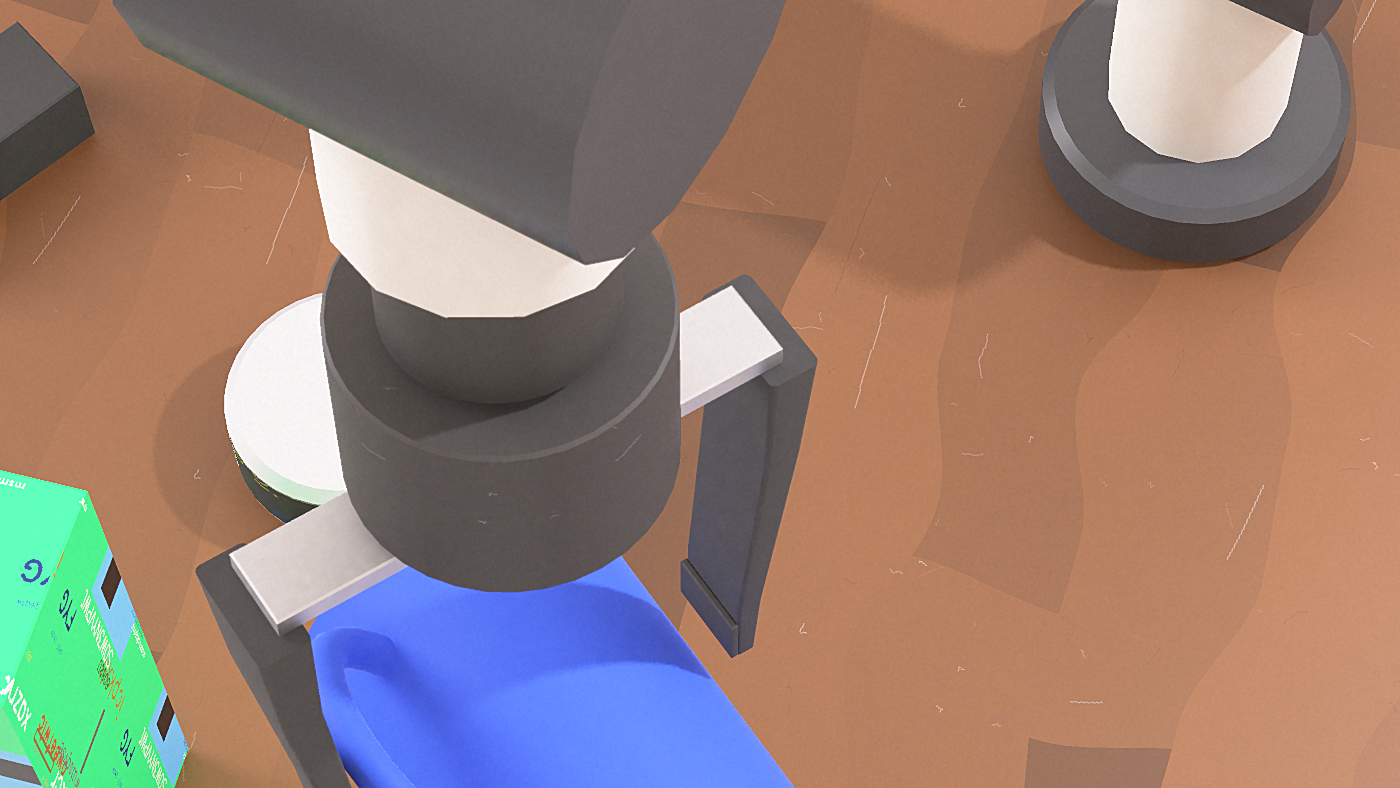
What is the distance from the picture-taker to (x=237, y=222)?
1295mm

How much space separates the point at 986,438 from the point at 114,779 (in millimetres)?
330

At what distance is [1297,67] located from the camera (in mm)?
1275

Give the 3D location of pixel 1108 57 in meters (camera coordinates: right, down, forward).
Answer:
(0.147, -0.121, 1.279)

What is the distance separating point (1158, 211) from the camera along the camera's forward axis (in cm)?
125.1

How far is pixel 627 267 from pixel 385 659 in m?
0.178

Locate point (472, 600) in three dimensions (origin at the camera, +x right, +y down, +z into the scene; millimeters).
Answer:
(-55, 50, 854)

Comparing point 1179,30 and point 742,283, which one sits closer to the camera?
point 742,283

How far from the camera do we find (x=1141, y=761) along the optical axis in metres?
1.189

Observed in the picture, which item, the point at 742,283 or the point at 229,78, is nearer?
the point at 229,78

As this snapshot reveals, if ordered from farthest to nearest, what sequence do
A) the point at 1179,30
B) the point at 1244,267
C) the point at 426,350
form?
1. the point at 1244,267
2. the point at 1179,30
3. the point at 426,350

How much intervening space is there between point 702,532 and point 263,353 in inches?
16.46

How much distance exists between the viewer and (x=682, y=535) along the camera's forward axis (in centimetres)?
123.2

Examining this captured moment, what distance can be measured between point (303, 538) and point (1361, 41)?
689 mm

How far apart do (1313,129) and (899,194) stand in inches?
5.93

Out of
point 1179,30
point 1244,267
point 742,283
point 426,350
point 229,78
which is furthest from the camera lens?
point 1244,267

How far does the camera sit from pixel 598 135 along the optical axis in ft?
1.896

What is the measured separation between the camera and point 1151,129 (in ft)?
4.102

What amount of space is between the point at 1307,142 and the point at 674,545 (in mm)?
267

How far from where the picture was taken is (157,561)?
123.2 centimetres

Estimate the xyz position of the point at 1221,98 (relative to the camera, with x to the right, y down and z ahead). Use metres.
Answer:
(0.179, -0.102, 1.221)

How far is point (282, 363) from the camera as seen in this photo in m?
1.227

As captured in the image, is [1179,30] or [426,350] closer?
[426,350]
